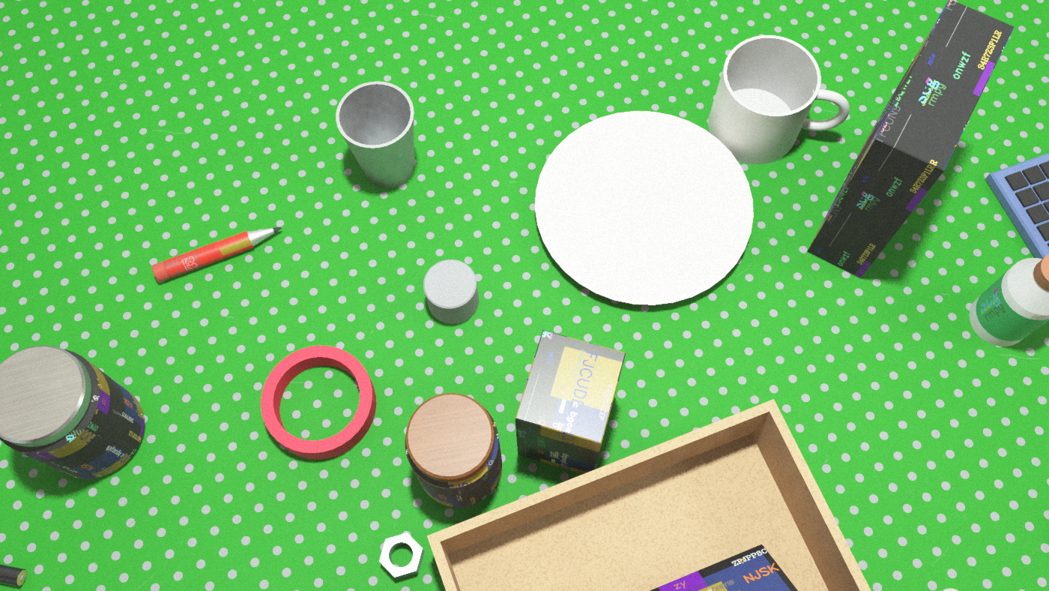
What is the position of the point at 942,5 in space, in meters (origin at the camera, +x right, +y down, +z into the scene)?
(0.445, -0.309, 1.031)

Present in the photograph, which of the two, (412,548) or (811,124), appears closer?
(412,548)

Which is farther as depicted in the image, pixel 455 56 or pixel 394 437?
pixel 455 56

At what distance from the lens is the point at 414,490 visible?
841mm

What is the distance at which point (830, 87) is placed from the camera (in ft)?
3.259

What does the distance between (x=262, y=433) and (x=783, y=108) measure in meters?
0.597

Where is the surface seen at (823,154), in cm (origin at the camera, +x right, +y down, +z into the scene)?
(29.8, -14.0, 96.3)

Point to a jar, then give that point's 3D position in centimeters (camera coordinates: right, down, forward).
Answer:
[454, 449], at (-5.4, 11.8, 74.2)

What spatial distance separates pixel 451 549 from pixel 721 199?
415mm

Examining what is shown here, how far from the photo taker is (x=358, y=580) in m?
0.812

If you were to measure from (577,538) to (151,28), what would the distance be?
0.693m

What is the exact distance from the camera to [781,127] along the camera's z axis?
0.899 metres

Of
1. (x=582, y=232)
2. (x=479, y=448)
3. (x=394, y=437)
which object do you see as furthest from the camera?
(x=582, y=232)

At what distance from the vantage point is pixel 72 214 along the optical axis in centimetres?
94.7

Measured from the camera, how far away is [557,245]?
91.2 cm

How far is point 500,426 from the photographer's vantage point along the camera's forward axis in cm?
86.1

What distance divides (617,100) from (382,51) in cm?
25.3

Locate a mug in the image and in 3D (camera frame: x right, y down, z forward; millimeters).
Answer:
(770, 89), at (250, -209, 982)

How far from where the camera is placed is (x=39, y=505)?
0.839 meters
